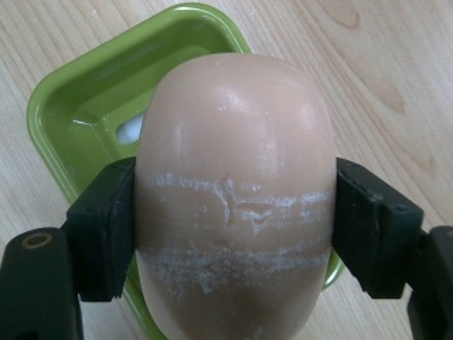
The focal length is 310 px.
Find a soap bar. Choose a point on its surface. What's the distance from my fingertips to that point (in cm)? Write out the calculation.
Where the fingertips would meet: at (237, 187), depth: about 11.2 cm
Soap bar: at (235, 173), depth: about 7.1 cm
Ahead = object depth - fingertip depth = 7.1 - 11.2 = -4.1 cm
Right of the fingertips: about -0.4 cm
Down from the fingertips: about -0.6 cm
Straight-line distance = sqrt(ahead^2 + right^2 + down^2) = sqrt((-4.1)^2 + (-0.4)^2 + (-0.6)^2) = 4.2 cm
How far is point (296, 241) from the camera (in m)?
0.074
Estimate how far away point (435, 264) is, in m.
0.061
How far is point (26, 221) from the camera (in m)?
0.153
